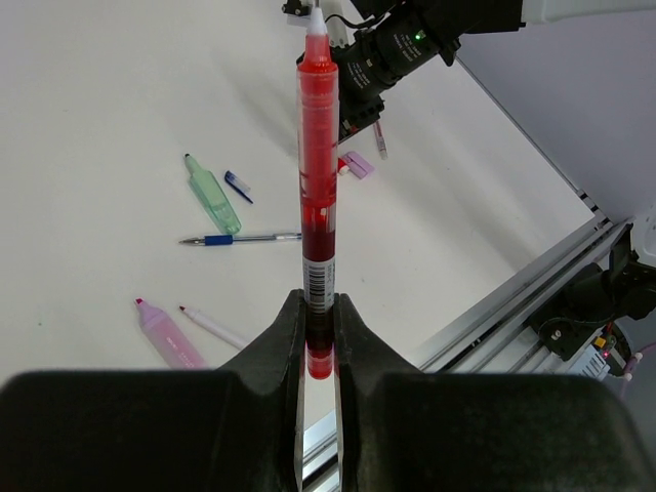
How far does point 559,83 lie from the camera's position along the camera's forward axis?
761mm

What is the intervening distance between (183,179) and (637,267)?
1.705ft

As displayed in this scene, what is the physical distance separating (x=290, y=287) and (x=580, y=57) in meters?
0.695

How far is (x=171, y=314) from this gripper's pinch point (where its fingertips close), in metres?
0.274

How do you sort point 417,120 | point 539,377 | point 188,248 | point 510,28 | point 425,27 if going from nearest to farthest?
point 539,377 → point 510,28 → point 425,27 → point 188,248 → point 417,120

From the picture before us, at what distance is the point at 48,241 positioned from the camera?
0.369 metres

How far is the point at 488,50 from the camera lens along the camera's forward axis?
2.762ft

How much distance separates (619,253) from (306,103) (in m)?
0.530

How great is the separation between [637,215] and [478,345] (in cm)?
50.9

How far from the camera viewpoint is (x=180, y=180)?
44.8cm

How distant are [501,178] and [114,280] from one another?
58.4 cm

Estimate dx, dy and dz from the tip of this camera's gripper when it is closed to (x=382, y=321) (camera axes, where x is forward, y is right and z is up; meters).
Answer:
(0.303, 0.062, -0.062)

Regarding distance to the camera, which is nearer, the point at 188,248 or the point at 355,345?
the point at 355,345

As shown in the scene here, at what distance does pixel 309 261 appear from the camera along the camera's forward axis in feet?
0.379

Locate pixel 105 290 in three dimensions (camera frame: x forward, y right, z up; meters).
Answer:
(0.365, -0.207, -0.038)

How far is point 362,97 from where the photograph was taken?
1.398 feet

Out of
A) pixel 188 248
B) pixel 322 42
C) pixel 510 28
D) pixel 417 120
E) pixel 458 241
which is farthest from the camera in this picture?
pixel 417 120

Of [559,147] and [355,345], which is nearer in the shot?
[355,345]

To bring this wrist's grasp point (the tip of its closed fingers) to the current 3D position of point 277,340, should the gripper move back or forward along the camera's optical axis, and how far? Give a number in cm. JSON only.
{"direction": "back", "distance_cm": 5.4}

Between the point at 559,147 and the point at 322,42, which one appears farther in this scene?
the point at 559,147

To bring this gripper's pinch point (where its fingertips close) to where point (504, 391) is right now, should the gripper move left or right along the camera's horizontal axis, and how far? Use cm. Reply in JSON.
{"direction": "right", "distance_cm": 1.6}

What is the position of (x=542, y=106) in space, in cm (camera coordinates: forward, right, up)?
(79.9, 43.0, 29.0)

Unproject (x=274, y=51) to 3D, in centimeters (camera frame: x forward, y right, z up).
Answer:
(61.3, -8.5, 30.6)

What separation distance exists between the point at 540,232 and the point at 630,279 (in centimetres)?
18.3

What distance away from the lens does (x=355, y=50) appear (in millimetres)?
401

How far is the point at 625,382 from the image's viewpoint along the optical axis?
1.747 feet

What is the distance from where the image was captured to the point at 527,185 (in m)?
0.677
